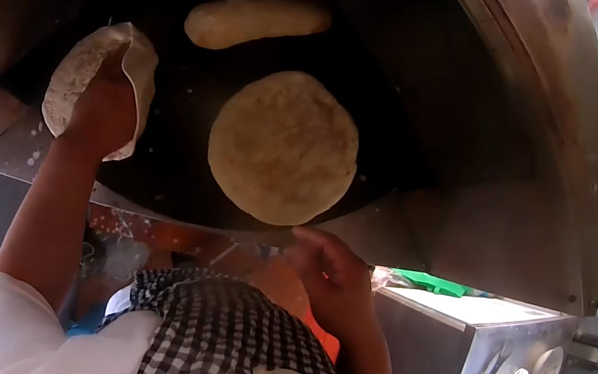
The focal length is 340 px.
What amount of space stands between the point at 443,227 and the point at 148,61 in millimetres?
492

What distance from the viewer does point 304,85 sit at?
1.520 feet

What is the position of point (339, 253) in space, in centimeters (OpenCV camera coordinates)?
(4.5, 7.2, 36.9)

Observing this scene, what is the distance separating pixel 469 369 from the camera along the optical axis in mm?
771

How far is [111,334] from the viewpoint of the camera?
24.2 centimetres

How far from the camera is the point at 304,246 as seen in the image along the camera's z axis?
0.38 metres

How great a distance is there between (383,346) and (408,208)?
233mm

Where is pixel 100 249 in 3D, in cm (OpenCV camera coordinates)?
(-74.7, 25.2, 114.5)

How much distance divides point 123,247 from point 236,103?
1.00m

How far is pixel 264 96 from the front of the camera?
44.9 centimetres

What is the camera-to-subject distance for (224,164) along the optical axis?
1.428 feet

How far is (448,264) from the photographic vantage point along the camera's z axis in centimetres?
50.1

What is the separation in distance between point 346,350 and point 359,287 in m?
0.08

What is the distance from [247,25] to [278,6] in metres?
0.06

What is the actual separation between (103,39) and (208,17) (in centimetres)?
16.2

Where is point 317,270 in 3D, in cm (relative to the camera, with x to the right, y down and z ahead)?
(2.2, 8.9, 36.6)

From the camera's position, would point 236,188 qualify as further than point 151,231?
No

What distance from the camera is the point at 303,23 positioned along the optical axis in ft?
1.50

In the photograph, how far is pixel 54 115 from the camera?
38.3 centimetres
